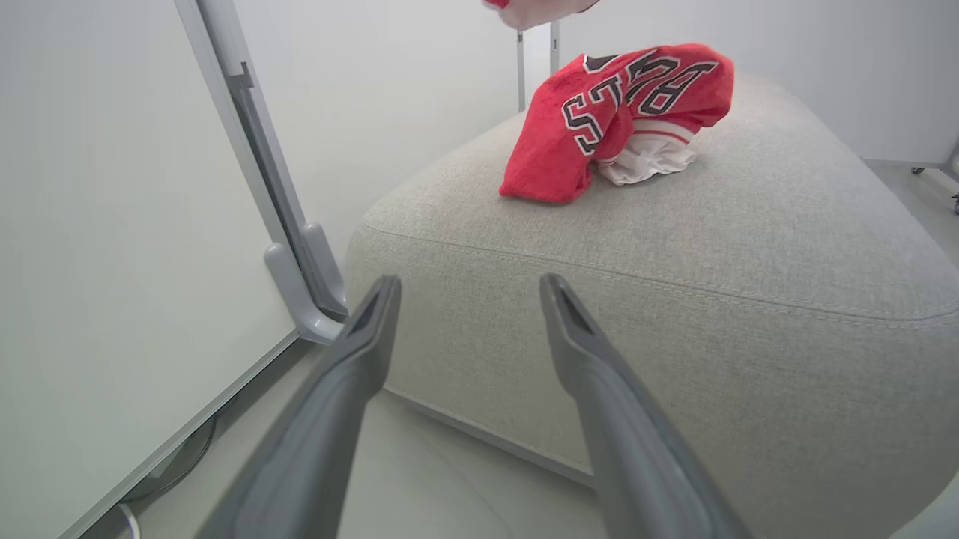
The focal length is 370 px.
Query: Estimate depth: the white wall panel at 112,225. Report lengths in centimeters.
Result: Roughly 40.2 cm from the viewpoint.
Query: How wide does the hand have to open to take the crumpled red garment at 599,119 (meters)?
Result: Roughly 0.108 m.
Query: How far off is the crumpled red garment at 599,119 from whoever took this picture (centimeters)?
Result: About 29.5 cm.
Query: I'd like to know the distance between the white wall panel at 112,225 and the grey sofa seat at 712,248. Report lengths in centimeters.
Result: Approximately 60.6 cm.
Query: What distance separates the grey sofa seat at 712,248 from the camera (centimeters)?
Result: The depth is 26.3 cm.
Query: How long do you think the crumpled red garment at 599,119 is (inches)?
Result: About 7.4 in.
